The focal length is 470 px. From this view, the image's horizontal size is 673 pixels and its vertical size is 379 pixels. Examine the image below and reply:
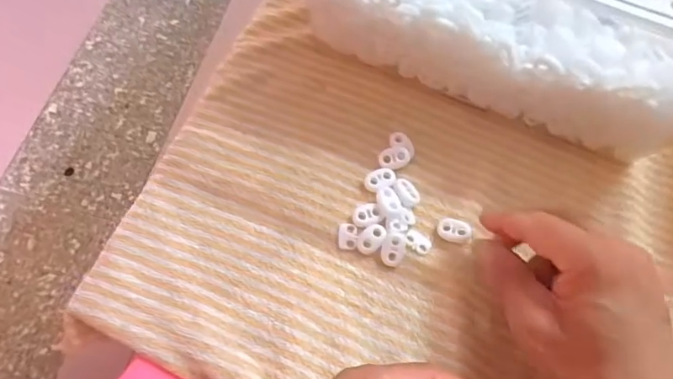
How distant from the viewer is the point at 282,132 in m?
0.347

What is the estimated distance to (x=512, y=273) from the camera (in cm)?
26.2

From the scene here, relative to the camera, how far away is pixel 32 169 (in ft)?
2.855

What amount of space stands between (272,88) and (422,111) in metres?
0.117

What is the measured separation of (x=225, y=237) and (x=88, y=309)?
9.3cm

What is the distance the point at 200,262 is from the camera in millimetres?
308

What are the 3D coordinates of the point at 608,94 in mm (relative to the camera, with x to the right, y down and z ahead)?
(161, -56, 280)

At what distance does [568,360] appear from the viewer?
223 mm

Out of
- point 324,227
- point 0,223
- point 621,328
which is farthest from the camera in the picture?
point 0,223

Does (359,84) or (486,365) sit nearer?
(486,365)

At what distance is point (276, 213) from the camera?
321mm

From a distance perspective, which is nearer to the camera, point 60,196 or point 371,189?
point 371,189

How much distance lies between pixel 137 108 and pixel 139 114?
15 millimetres

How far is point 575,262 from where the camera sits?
0.755 ft

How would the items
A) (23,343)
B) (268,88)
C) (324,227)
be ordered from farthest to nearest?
(23,343) > (268,88) > (324,227)

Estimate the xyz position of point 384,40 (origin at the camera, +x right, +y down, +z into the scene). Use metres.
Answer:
(0.032, -0.100, 0.317)

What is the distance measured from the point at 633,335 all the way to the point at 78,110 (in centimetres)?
97.7

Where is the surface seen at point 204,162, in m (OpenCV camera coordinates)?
(-0.093, -0.019, 0.335)

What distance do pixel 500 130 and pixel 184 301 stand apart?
0.846 feet

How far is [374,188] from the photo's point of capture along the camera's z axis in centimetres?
32.6

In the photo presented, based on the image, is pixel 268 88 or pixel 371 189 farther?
pixel 268 88

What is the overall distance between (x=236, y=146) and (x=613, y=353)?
256mm

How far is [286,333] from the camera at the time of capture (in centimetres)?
29.0
